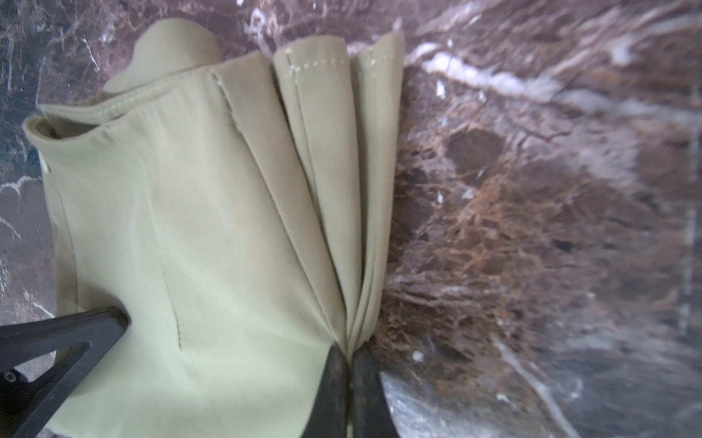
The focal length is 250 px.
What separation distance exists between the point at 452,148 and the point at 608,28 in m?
0.045

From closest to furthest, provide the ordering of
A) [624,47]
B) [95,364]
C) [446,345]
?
[624,47] → [446,345] → [95,364]

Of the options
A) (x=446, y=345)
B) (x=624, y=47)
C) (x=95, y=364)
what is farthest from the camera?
(x=95, y=364)

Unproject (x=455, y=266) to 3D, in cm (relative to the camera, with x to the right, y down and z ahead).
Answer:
(3.6, 1.6, 8.4)

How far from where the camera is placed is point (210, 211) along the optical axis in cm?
9.6

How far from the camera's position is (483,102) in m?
0.076

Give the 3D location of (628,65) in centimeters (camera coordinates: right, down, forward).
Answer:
(7.1, -3.6, 6.3)

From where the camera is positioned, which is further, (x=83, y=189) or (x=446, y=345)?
(x=83, y=189)

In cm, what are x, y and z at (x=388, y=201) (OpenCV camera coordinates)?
(1.3, -0.5, 8.6)

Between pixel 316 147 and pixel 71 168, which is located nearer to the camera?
pixel 316 147

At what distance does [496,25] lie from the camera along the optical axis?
0.238 feet

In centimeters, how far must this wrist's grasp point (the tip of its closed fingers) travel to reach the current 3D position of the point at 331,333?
1.1

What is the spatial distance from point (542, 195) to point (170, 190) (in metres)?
0.137

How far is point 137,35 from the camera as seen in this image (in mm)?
135

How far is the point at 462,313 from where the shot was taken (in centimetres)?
8.5

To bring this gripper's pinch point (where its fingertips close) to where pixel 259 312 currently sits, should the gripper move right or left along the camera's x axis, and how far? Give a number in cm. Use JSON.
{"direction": "left", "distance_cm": 3.7}

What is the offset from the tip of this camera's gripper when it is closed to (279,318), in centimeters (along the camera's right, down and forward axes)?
(-2.8, -1.2, 0.6)

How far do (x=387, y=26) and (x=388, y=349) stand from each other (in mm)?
111

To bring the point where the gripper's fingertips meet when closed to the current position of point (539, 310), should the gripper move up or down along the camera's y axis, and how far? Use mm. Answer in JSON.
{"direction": "up", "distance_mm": 24}

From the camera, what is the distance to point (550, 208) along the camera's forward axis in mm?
72

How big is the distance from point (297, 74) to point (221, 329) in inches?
3.93

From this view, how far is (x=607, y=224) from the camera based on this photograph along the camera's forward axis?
68 mm

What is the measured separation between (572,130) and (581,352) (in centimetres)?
6.1

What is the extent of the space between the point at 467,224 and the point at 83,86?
0.245 meters

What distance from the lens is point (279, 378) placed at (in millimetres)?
106

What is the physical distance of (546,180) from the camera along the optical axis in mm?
72
